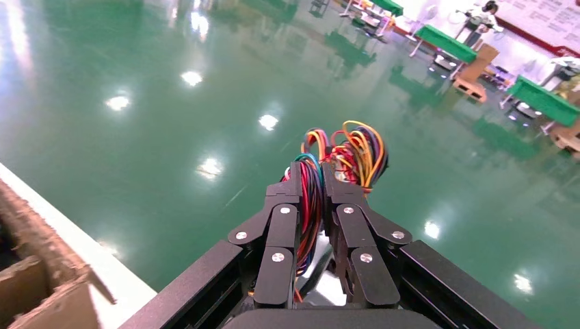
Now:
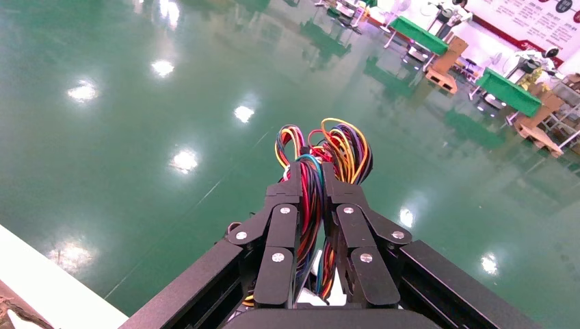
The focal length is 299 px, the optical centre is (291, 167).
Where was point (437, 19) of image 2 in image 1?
[465, 27]
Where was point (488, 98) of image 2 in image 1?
[520, 107]
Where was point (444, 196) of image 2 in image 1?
[472, 207]
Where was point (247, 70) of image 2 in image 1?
[273, 80]
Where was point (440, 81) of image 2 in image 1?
[469, 89]
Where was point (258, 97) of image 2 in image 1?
[283, 106]
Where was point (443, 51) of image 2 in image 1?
[472, 58]
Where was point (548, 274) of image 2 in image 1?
out of view
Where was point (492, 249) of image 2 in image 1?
[525, 265]
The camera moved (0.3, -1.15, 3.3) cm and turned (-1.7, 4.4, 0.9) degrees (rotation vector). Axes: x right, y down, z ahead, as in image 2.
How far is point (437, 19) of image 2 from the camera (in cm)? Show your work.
Match in image 1: (465, 27)
Lens distortion: small
Without the rotation = (465, 27) rotated by (1.7, -4.4, -0.9) degrees = (436, 19)
Parallax in x = 436 - 437 = -1 px, too small to triangulate
Depth ≈ 539.9 cm
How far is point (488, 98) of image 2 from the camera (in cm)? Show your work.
Match in image 1: (520, 107)
Lens distortion: small
Without the rotation = (520, 107) rotated by (1.7, -4.4, -0.9) degrees = (486, 98)
Parallax in x = 486 - 488 = -2 px, too small to triangulate
Depth ≈ 537.2 cm
